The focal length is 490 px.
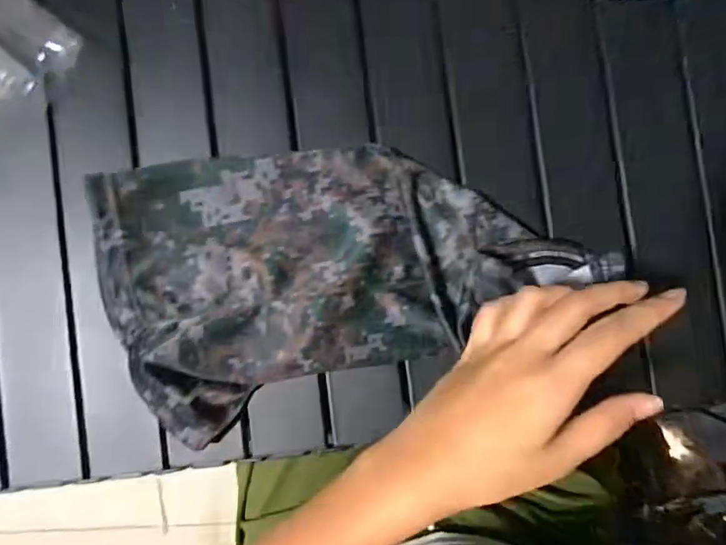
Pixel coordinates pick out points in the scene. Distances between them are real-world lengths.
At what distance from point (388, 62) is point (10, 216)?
0.299 m

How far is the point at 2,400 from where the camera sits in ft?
1.152

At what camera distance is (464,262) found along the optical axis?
34.3 centimetres

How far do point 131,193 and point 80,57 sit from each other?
0.111 meters

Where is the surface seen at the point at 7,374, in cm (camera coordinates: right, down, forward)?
(-25.5, 7.3, 35.0)

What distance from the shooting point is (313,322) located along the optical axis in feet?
1.110

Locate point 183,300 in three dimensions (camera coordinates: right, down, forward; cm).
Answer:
(-12.6, 2.0, 34.3)

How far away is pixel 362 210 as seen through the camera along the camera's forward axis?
1.151 feet

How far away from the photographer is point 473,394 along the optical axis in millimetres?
234

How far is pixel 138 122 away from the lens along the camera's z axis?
367mm

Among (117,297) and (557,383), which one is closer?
(557,383)

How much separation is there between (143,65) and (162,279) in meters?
0.163

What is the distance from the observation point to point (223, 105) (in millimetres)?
389

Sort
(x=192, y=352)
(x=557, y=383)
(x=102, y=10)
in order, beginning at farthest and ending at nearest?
(x=102, y=10)
(x=192, y=352)
(x=557, y=383)

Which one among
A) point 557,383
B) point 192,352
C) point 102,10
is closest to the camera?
point 557,383

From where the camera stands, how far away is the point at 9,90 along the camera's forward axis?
1.146 ft

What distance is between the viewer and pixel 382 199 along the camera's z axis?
0.355 m

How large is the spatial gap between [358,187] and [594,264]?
0.168 m

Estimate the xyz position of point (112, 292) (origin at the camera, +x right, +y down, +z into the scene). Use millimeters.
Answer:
(-177, 14, 345)

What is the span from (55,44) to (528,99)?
34.8 cm

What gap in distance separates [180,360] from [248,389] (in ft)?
0.163

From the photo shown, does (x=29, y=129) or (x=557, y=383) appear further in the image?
(x=29, y=129)

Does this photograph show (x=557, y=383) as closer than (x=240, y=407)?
Yes
